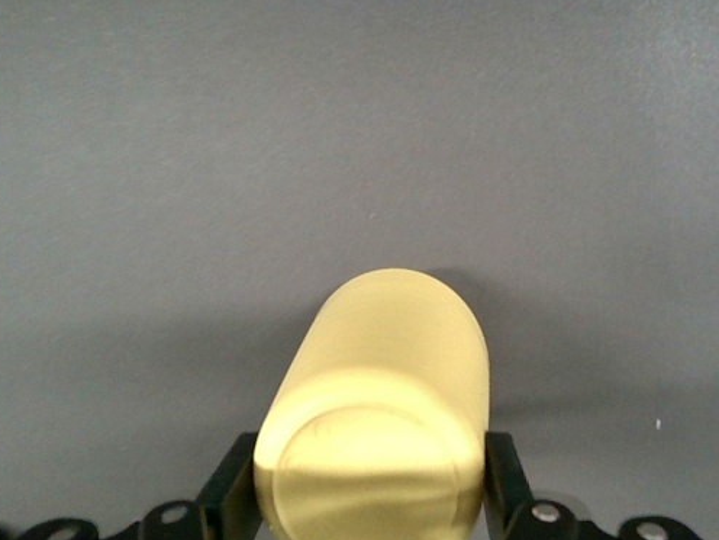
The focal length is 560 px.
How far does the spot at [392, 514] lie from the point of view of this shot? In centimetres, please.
Around 13.8 cm.

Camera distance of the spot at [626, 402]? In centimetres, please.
Around 22.7 cm.

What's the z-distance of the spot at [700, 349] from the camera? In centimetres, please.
Around 21.9 cm.

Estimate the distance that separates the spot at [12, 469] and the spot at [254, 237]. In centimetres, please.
Around 16.7 cm.

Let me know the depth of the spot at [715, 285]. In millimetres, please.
Around 214 mm.

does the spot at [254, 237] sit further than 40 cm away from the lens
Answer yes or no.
No.

